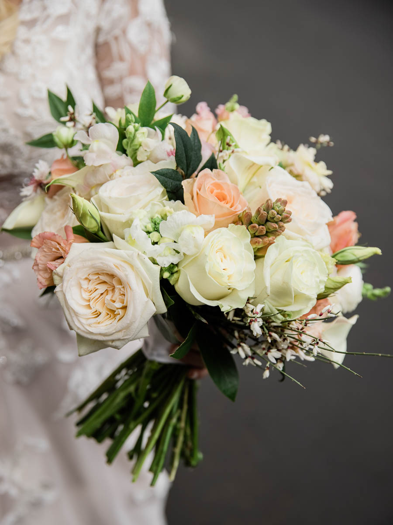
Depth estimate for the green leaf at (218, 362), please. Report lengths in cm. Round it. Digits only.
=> 61
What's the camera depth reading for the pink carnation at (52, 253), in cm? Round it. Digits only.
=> 54
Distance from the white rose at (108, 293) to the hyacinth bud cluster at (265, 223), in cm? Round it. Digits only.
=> 14
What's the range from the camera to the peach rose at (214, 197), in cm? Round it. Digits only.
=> 54
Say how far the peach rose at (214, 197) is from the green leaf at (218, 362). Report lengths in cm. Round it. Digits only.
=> 16
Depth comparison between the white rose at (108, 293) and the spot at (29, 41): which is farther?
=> spot at (29, 41)
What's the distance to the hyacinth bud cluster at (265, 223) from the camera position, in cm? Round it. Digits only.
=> 53
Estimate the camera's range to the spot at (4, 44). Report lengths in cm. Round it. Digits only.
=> 84
